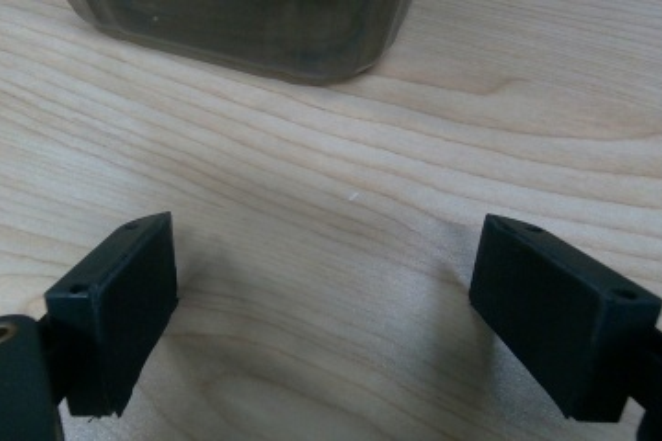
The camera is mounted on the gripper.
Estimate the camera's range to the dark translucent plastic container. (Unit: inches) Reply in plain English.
Around 5.2 inches.

